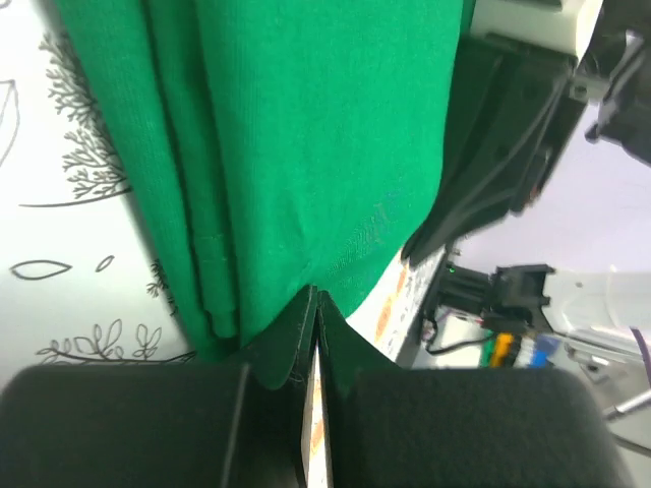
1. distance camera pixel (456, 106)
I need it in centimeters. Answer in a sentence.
Pixel (456, 106) sits 22.6 centimeters from the camera.
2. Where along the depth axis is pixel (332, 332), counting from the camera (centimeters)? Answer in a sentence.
The z-distance from the camera to pixel (332, 332) is 9.8 centimeters.
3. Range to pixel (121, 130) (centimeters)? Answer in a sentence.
Relative to the camera, pixel (121, 130) sits at a depth of 6.9 centimeters.
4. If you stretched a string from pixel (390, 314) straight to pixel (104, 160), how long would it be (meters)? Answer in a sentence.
The Euclidean distance from pixel (390, 314) to pixel (104, 160) measures 0.278 meters.
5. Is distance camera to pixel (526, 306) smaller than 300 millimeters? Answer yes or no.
no
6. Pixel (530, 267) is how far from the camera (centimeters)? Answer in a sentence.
The camera is separated from pixel (530, 267) by 51.6 centimeters.
